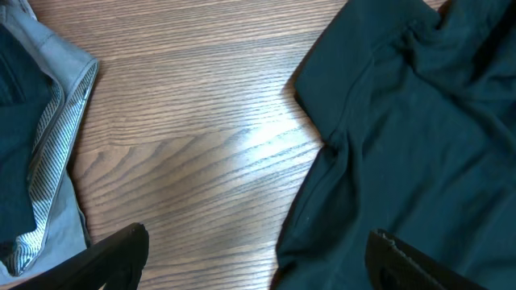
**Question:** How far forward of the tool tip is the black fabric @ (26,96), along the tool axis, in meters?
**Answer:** 0.100 m.

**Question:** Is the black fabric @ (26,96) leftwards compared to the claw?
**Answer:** Yes.

